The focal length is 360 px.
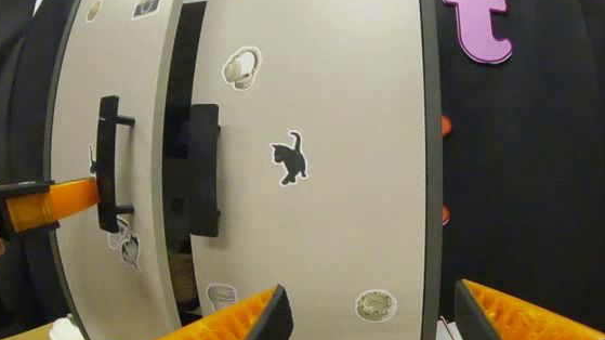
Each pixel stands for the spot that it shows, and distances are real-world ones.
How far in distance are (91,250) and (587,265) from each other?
3.293 feet

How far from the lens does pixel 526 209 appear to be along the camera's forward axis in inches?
26.91

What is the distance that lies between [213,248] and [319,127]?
189 mm

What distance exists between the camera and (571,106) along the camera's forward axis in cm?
64.5

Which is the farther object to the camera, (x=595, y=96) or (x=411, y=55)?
(x=595, y=96)

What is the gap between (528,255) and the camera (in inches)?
26.64

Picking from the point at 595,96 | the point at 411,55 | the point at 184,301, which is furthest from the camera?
the point at 595,96

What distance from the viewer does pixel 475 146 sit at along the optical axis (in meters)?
0.730

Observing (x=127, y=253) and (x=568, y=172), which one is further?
(x=568, y=172)

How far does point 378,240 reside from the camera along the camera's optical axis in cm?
33.2

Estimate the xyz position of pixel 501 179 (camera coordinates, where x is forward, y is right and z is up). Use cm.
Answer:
(70.7, 45.9, -3.7)

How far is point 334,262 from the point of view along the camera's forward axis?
34.0 cm

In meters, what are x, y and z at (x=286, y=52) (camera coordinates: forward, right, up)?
(0.342, -0.020, 0.138)

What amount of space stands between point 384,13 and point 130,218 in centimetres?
36.7

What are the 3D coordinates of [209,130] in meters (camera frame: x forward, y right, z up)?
(0.324, -0.091, 0.041)

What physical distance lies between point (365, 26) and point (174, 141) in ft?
0.831

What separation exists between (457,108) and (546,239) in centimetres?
43.4

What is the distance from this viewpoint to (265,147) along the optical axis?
0.348 meters

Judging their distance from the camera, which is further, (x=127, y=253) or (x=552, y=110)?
(x=552, y=110)

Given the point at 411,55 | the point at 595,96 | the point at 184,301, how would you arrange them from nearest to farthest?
1. the point at 411,55
2. the point at 184,301
3. the point at 595,96

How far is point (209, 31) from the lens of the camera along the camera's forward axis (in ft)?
1.184

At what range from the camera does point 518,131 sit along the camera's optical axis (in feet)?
2.281

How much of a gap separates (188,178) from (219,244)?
9.0 cm
